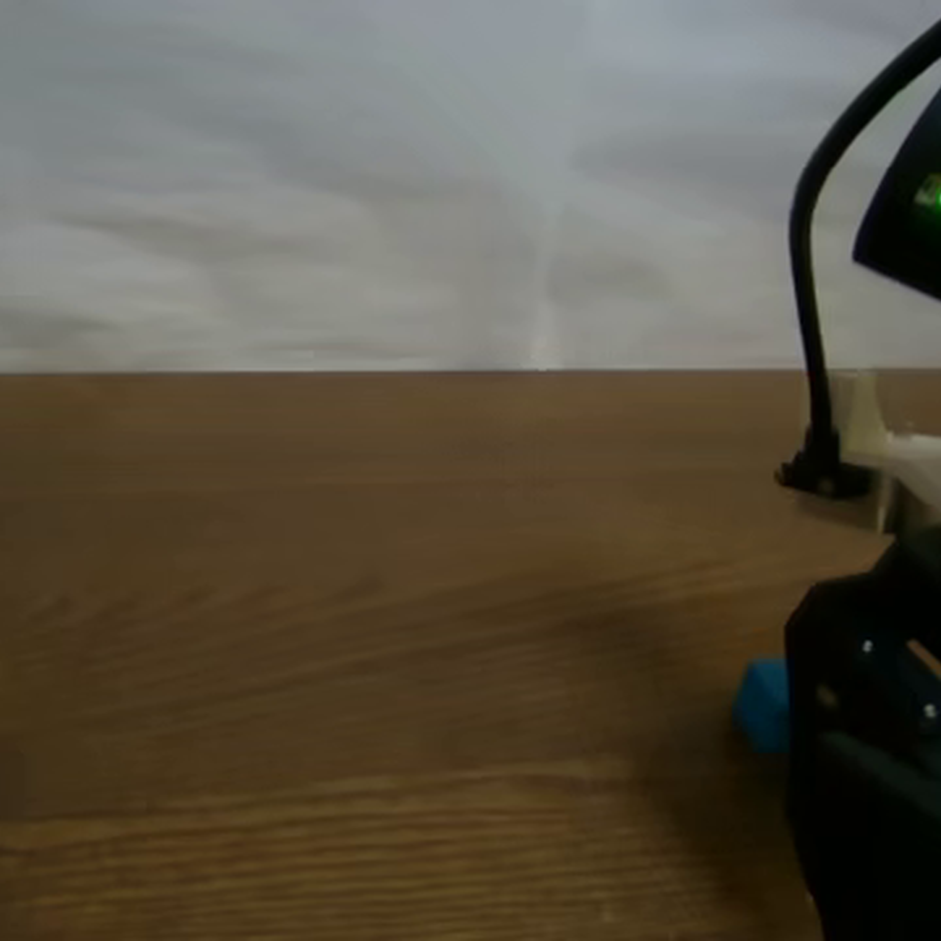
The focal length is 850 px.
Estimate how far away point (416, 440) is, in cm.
55.9
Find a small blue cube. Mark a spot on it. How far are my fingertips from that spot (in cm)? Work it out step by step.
Where the fingertips would meet: pixel (380, 786), depth ≈ 9.6 cm
Small blue cube: pixel (767, 696), depth ≈ 33.6 cm
Ahead = object depth - fingertip depth = 33.6 - 9.6 = 24.0 cm
Right of the fingertips ≈ 15.5 cm
Down from the fingertips ≈ 5.4 cm
Distance = √(ahead² + right² + down²) = √(24.0² + 15.5² + 5.4²) = 29.1 cm
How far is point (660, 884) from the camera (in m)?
0.285
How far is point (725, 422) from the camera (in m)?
0.620
